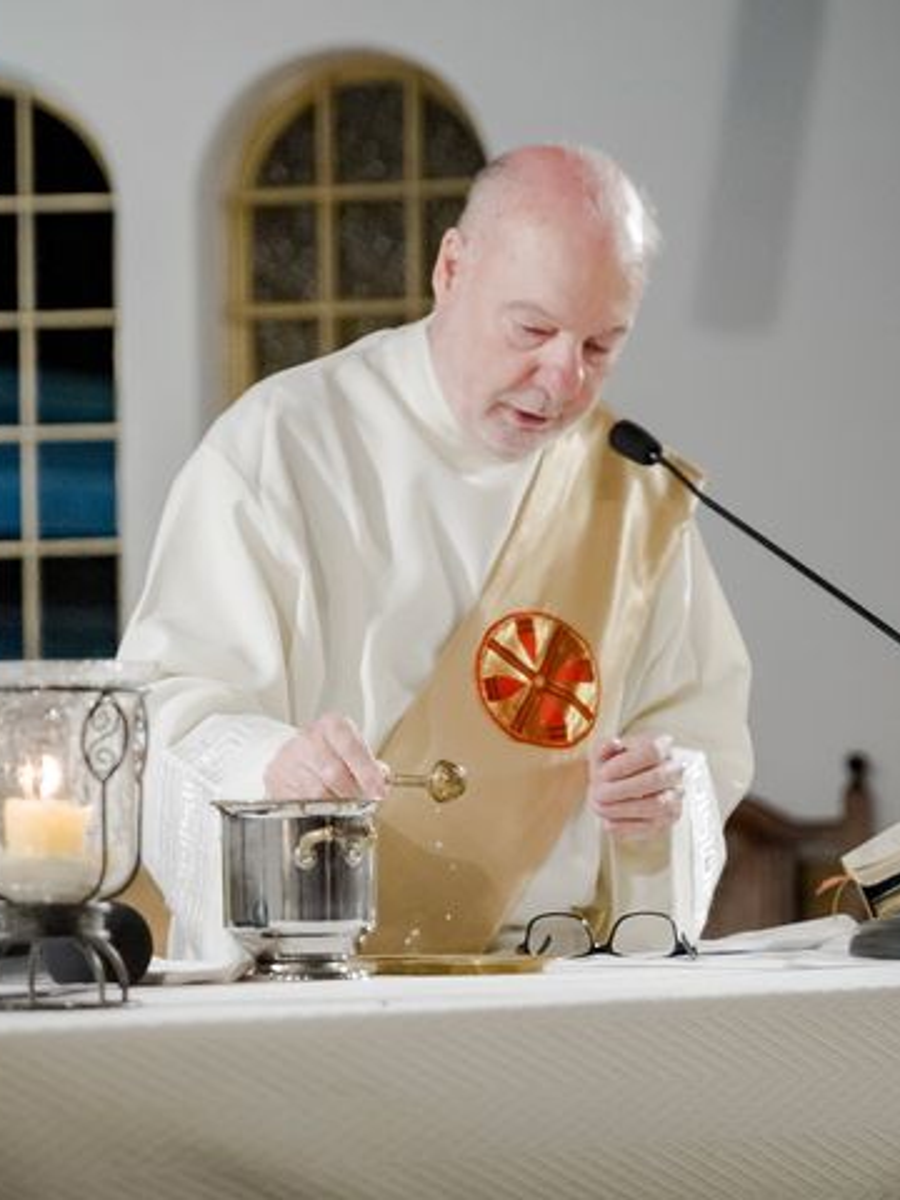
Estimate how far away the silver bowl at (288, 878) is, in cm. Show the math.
Edges: (297, 802), (297, 979)
Physical span ~ 13.9 cm
Span in the image = 979 - 802 = 177 px
Focal length ~ 5710 px
Distance = focal length * physical span / span in the image = 5710 * 13.9 / 177 = 448.4 cm
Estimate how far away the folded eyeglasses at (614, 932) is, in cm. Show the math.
Edges: (517, 947), (697, 947)
Physical span ~ 16.7 cm
Span in the image = 697 - 517 = 180 px
Distance = focal length * physical span / span in the image = 5710 * 16.7 / 180 = 529.8 cm
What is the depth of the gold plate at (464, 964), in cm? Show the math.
Edges: (363, 966), (545, 964)
Physical span ~ 14.5 cm
Span in the image = sqrt((545 - 363)**2 + (966 - 964)**2) = 182 px
Distance = focal length * physical span / span in the image = 5710 * 14.5 / 182 = 454.9 cm
